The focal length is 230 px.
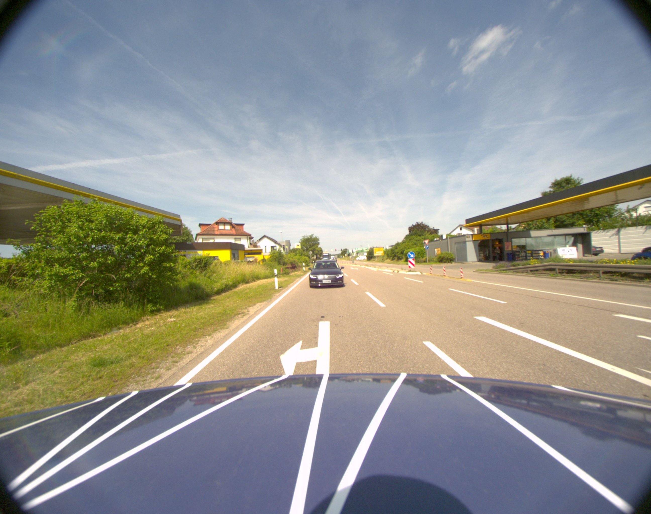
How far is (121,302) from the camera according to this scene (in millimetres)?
6879

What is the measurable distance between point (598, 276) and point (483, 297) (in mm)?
7147

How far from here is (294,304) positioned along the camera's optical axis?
858 centimetres

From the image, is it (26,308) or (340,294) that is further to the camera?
(340,294)

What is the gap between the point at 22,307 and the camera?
527cm

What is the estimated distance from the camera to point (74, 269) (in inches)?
223

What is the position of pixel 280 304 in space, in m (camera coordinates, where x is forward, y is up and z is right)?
(8.61, -1.67, -1.76)

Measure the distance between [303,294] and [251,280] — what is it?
21.3 ft

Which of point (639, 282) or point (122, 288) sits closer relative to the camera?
point (122, 288)

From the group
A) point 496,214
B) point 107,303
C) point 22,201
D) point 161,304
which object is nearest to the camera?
point 107,303

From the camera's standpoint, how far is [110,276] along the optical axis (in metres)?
6.87

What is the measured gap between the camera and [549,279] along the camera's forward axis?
499 inches

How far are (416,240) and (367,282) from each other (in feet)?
134

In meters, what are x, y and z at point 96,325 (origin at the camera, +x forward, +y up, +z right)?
(5.37, -1.55, -5.40)

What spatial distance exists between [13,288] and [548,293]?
1645cm

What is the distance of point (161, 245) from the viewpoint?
23.4 feet

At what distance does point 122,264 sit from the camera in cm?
651

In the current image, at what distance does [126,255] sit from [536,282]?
711 inches

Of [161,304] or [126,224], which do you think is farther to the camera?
[161,304]

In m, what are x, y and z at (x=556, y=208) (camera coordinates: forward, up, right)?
(19.15, 4.23, 19.27)

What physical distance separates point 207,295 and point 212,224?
119 ft

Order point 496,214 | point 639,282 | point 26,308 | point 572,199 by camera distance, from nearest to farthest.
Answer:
point 26,308
point 639,282
point 572,199
point 496,214

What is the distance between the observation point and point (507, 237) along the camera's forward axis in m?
27.2
